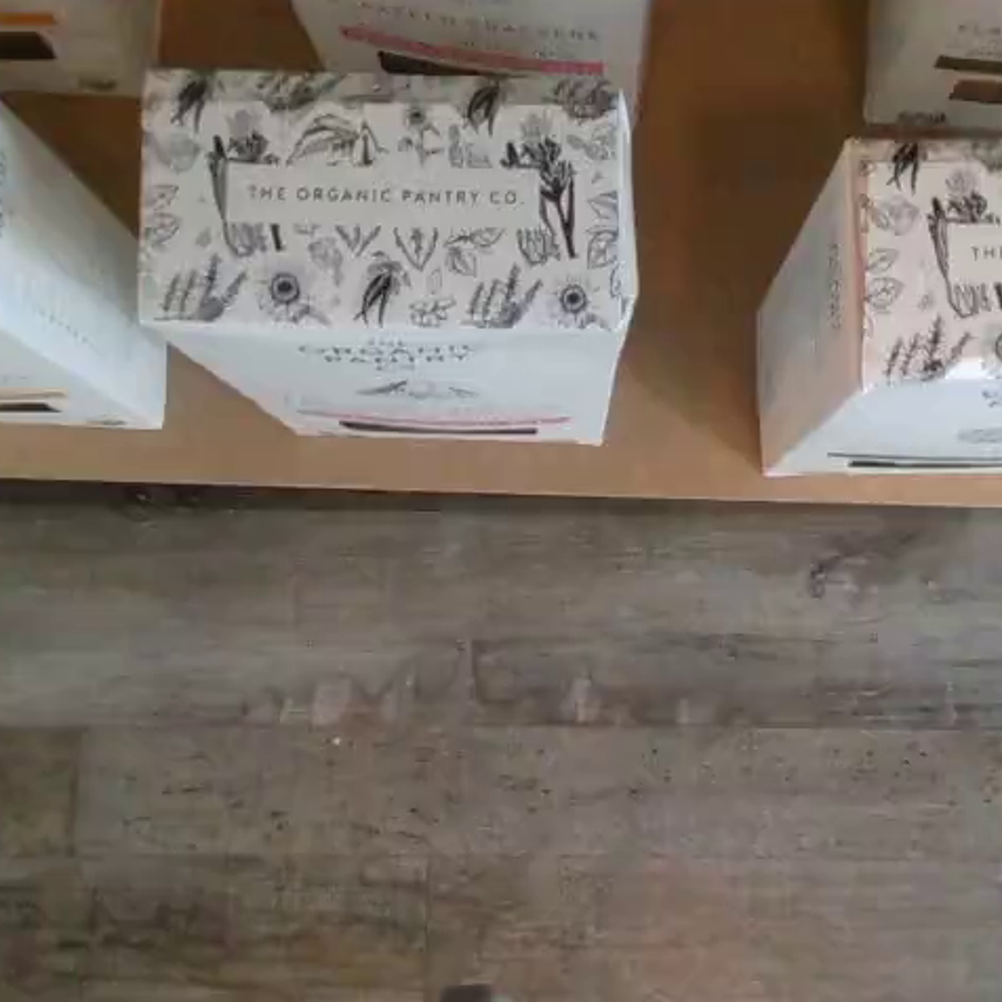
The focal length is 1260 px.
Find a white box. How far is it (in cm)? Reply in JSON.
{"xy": [394, 255], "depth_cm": 31.3}
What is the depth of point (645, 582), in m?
0.562
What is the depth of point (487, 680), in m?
0.554
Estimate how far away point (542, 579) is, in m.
0.560
